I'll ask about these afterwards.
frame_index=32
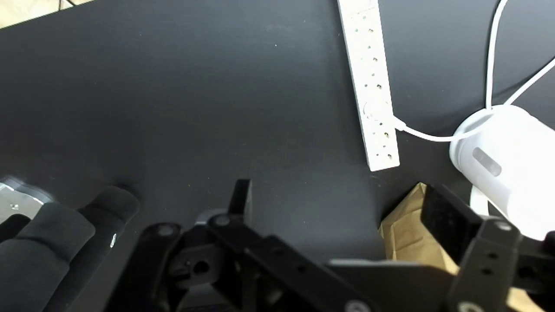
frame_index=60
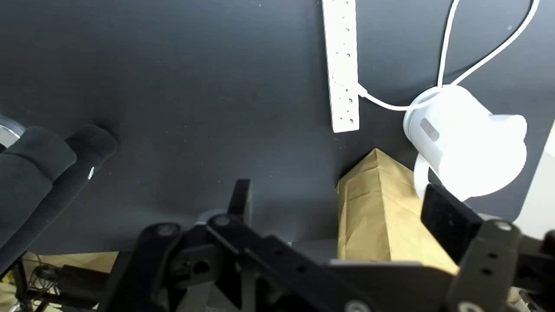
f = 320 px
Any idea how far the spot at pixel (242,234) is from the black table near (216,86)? It comes to 55.1 cm.
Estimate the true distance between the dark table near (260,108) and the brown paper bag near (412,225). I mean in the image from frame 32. Close to 32.4 cm.
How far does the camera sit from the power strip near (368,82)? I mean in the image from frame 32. Its depth is about 49.6 cm.
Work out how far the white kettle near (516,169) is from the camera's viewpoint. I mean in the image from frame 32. 41.3 cm, roughly.
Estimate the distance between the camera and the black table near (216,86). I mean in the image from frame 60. 62.2 cm or so.
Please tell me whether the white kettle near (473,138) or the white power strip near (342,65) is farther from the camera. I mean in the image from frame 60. The farther one is the white power strip.
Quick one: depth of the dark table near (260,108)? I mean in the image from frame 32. The camera is 55.4 cm from the dark table near (260,108).
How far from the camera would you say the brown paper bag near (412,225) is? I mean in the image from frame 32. About 53.1 cm from the camera.
